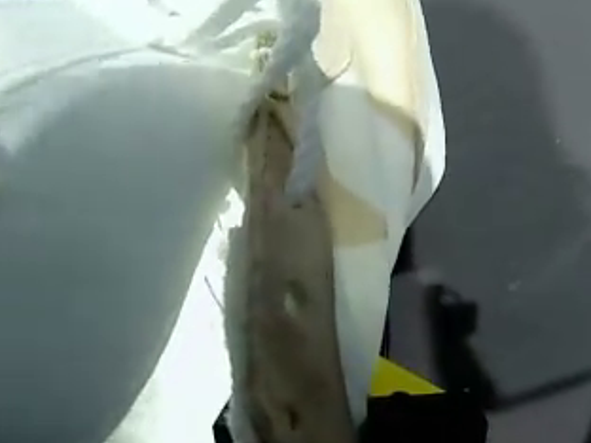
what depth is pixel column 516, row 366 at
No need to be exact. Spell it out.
Nineteen centimetres.
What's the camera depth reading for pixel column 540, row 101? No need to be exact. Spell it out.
Eighteen centimetres.
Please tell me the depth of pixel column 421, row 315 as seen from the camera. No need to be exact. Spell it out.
Twenty centimetres.
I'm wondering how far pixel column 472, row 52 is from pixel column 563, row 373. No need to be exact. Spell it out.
Nineteen centimetres.
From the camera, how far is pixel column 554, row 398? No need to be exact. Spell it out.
Nineteen centimetres.
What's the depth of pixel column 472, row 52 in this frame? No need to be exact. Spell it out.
Eighteen centimetres.
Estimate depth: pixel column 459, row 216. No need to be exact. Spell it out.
Nineteen centimetres.
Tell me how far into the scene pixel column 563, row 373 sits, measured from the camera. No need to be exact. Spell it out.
Nineteen centimetres.
